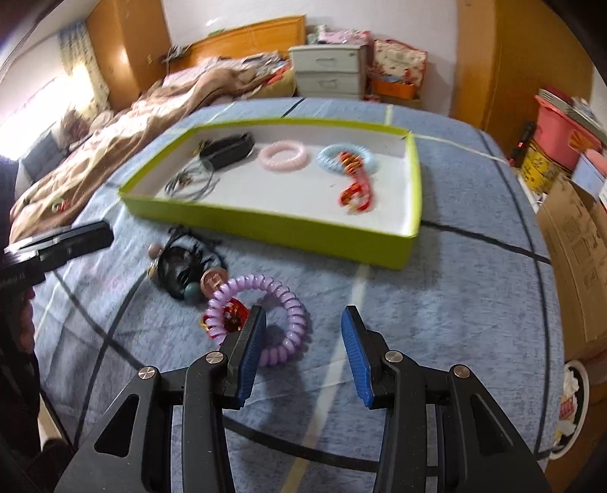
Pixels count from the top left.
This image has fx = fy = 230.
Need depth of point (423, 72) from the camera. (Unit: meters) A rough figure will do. 0.99
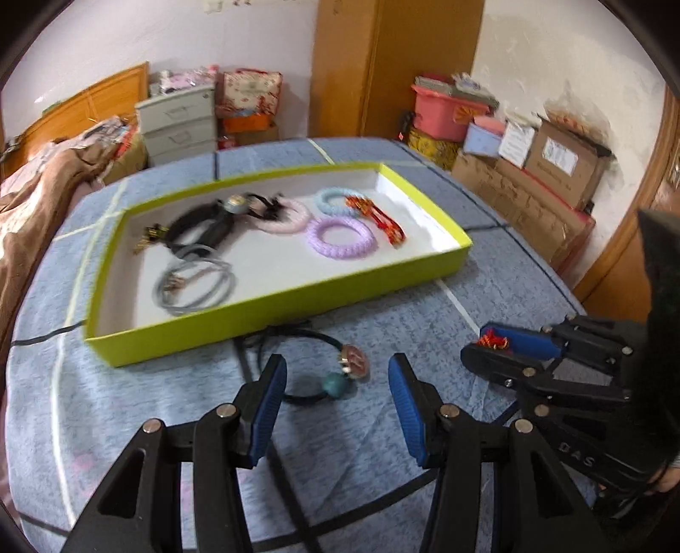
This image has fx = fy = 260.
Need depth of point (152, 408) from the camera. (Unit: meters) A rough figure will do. 0.11
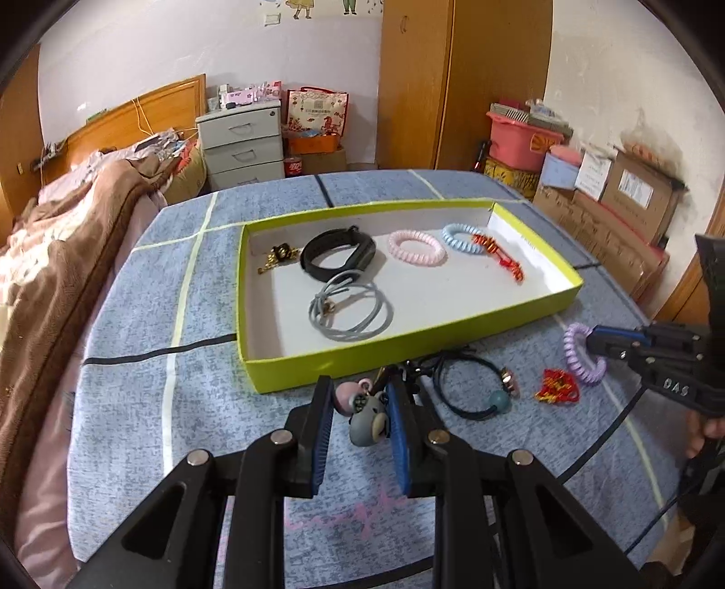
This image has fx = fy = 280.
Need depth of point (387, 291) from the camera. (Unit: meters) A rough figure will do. 0.22
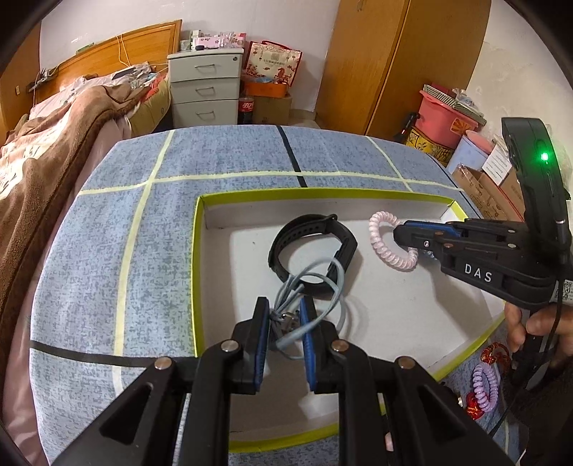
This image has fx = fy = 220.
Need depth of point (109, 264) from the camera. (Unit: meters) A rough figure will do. 0.13
